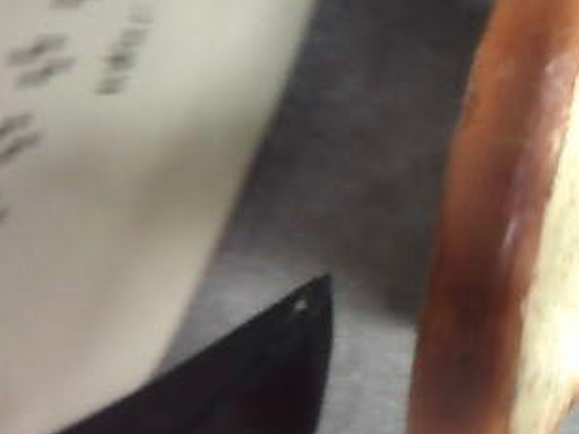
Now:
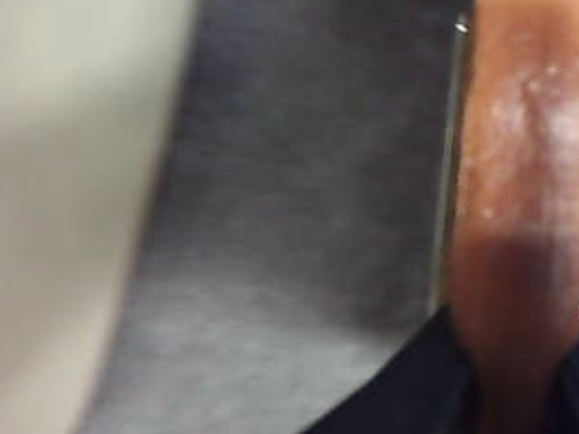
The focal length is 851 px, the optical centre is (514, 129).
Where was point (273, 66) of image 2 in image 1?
[372, 69]
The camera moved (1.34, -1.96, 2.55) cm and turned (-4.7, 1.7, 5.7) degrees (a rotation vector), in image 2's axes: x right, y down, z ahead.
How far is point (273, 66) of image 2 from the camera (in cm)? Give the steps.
Match in image 1: (372, 69)
Lens distortion: small
With the camera's turn undone = (372, 69) rotated by (4.7, -1.7, -5.7) degrees = (336, 14)
Disparity in x = 336 − 273 = 63 px
Pixels from centre = 336 − 514 = -178 px
Depth = (focal length × move right − pixels from centre × move ahead) ÷ disparity = (851 × 1.34 − (-178) × 2.55) ÷ 63 = (1140.34 − (-453.9)) ÷ 63 = 1594.24 ÷ 63 = 25.3 cm
